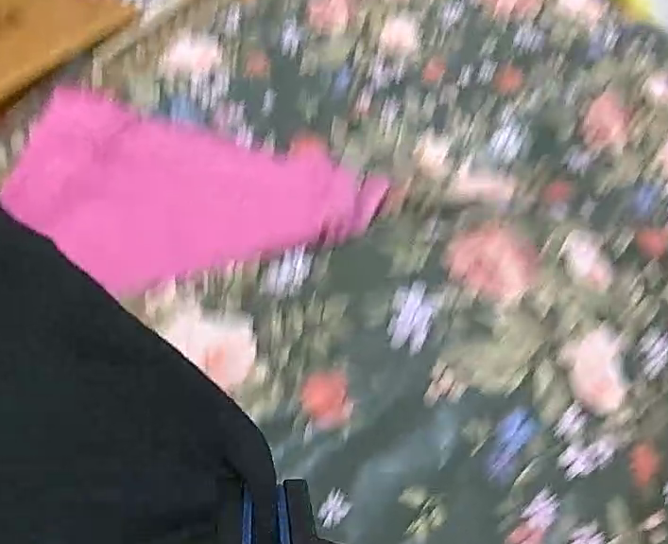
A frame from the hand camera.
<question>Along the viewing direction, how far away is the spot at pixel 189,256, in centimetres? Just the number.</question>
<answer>34</answer>
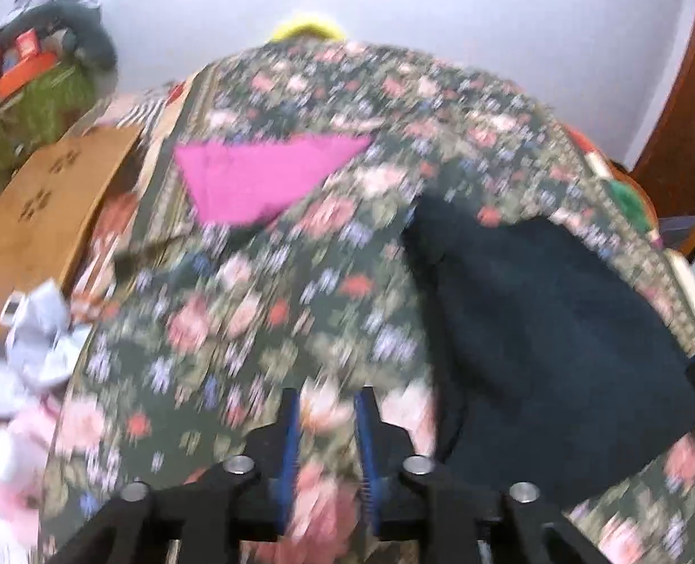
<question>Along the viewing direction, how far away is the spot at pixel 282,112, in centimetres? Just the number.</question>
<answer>57</answer>
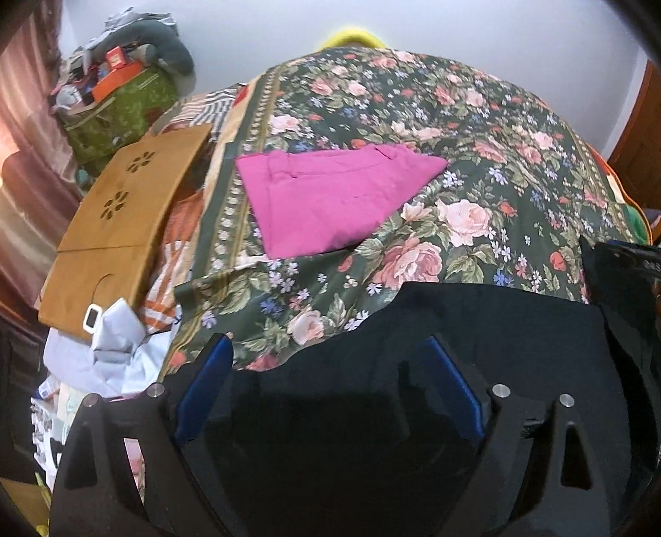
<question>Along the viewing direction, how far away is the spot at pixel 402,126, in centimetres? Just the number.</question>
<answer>43</answer>
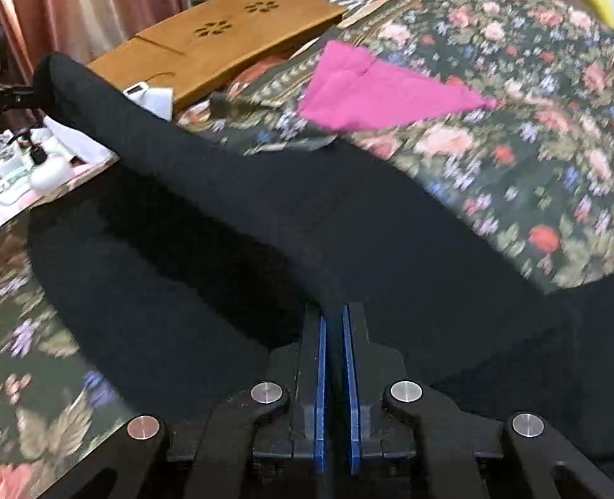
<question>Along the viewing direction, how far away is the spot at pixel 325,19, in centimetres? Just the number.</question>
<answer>70</answer>
